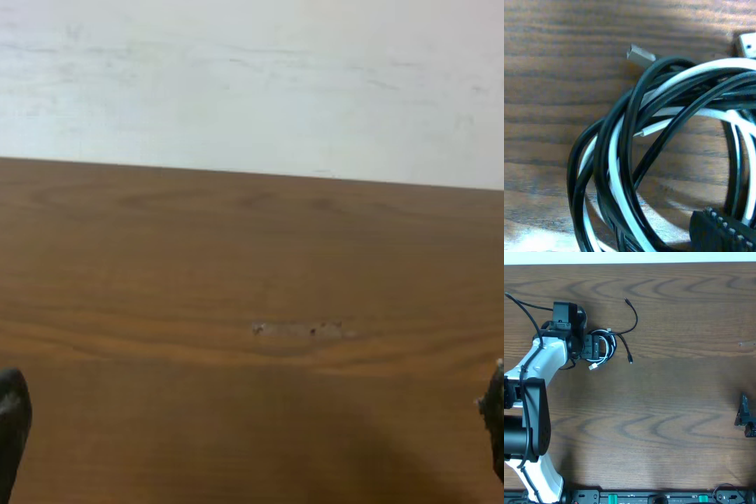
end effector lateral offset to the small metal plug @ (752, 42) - 7.8cm right
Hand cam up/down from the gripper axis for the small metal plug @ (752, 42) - up
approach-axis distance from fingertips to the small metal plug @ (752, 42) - 5.7cm
